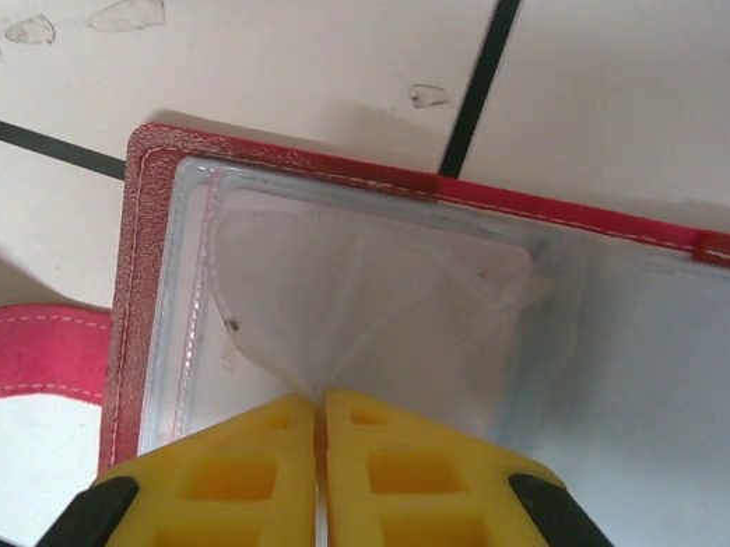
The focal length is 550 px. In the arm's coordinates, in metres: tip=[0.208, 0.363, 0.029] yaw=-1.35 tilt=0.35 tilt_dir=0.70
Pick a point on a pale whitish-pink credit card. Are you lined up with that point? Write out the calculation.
Pale whitish-pink credit card: pixel (193, 344)
Where the gripper would land: (330, 388)
Offset right in the image ≈ -0.028 m
Offset up in the image ≈ 0.007 m
Image right, in the arm's axes = (cos(yaw), sin(yaw)) = (cos(-1.35), sin(-1.35)) = (0.219, -0.976)
Image up, in the arm's axes = (-sin(yaw), cos(yaw)) = (0.976, 0.219)
Move = offset right × image right + offset up × image up = -0.028 × (0.219, -0.976) + 0.007 × (0.976, 0.219) = (0.001, 0.029) m
Target = tip + move = (0.208, 0.363) + (0.001, 0.029) = (0.209, 0.392) m
Length of the move = √(0.001² + 0.029²) = 0.029 m
Lined up (within 0.02 m)? 0.029 ≥ 0.02, so no
